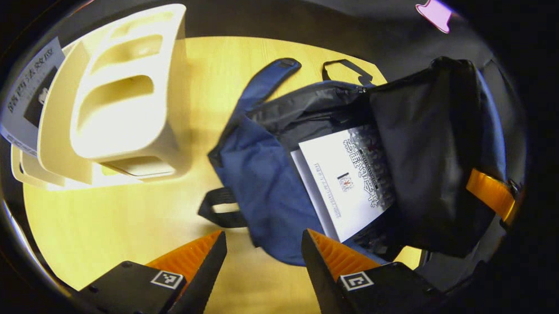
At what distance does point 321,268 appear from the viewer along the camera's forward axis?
84mm

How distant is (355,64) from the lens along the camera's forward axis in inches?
16.54

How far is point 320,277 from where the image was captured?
0.082m

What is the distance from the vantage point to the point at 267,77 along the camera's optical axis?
30.7cm

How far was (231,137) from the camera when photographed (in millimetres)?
222

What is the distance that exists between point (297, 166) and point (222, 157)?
0.330 feet

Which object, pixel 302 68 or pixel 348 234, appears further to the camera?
pixel 302 68

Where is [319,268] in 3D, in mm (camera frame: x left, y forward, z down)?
(-26, 88, 79)

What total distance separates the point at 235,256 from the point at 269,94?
29.8 centimetres

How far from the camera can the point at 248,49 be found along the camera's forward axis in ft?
1.081

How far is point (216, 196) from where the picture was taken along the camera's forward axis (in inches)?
8.62

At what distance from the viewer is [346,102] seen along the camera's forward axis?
0.759ft

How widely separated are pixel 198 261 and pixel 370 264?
105 millimetres

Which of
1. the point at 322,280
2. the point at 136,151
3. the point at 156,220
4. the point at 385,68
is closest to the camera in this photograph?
the point at 322,280

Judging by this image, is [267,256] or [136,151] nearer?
[136,151]

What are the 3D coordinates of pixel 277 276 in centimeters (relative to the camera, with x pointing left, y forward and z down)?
(0.0, 21.4, 21.0)

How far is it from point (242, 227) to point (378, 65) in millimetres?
644

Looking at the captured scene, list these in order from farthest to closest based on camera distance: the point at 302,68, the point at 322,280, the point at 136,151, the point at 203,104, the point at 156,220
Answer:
the point at 302,68
the point at 203,104
the point at 156,220
the point at 136,151
the point at 322,280

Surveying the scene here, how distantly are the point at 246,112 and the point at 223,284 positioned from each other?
0.291m

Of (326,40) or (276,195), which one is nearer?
(276,195)

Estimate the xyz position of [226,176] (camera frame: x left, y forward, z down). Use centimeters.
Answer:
(6.7, 21.7, 2.9)

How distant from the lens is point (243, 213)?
20.3cm

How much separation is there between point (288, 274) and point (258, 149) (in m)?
0.222
